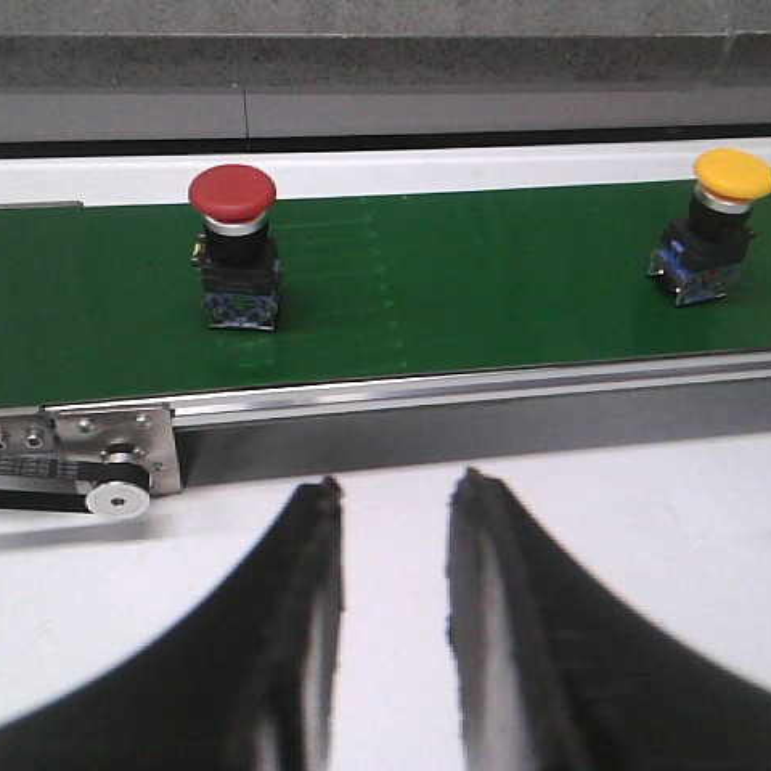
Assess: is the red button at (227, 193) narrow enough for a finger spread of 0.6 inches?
no
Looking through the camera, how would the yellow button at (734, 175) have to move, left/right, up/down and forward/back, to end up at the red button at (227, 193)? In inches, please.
9.4 left, 0.6 down, 1.5 back
